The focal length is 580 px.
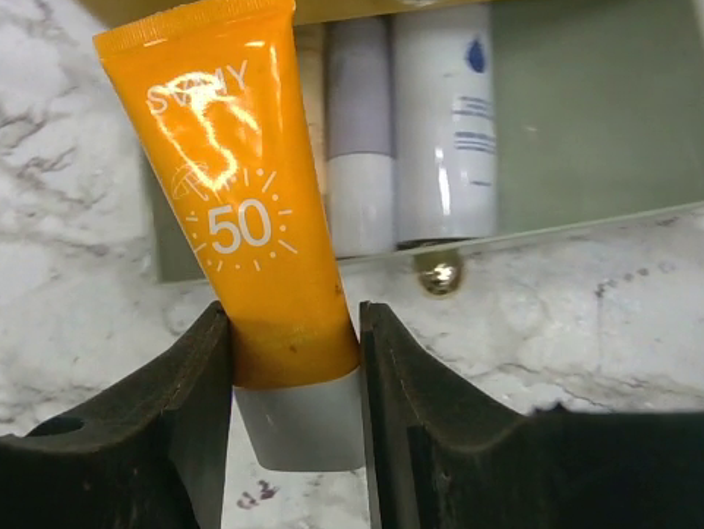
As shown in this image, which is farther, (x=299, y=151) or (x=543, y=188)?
(x=543, y=188)

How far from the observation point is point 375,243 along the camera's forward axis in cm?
24.8

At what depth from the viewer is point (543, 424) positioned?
0.035 meters

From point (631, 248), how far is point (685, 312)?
4.1 centimetres

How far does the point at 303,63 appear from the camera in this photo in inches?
10.52

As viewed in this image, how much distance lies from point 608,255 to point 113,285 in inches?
10.14

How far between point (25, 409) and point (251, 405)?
0.220 m

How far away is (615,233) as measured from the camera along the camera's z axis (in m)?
0.295

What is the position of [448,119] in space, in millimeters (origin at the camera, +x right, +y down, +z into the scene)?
(40, -60, 237)

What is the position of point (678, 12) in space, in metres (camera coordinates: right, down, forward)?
(0.123, -0.095, 0.214)

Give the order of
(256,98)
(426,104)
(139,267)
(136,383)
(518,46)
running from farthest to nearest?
1. (139,267)
2. (518,46)
3. (426,104)
4. (256,98)
5. (136,383)

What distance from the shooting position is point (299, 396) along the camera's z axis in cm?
13.9

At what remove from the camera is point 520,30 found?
0.275 metres

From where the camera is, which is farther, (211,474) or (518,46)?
(518,46)

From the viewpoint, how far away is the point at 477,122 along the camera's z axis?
239 mm

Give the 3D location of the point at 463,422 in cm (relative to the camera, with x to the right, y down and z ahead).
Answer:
(1.4, 2.0, 7.5)

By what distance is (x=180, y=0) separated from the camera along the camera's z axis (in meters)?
0.184

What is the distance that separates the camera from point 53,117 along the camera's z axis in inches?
12.19

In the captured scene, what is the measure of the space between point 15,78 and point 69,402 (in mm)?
183

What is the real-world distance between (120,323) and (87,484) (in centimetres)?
26.9

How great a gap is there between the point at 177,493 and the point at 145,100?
0.080 m

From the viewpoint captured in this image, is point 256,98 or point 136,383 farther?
point 256,98

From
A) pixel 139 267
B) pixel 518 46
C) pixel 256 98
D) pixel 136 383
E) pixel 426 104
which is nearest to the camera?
pixel 136 383
